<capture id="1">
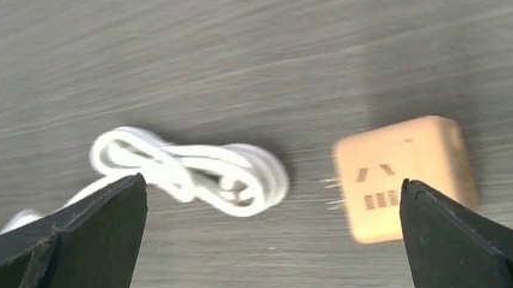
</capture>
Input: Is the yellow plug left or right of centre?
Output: Right.
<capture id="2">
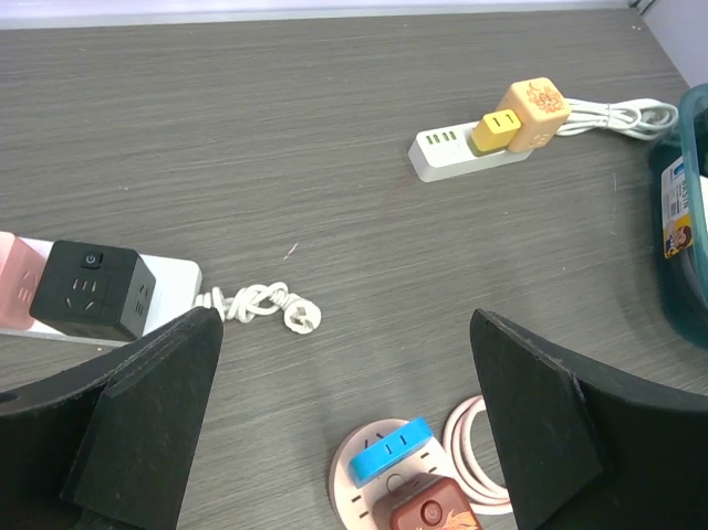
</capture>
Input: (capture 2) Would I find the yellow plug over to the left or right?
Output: Right.
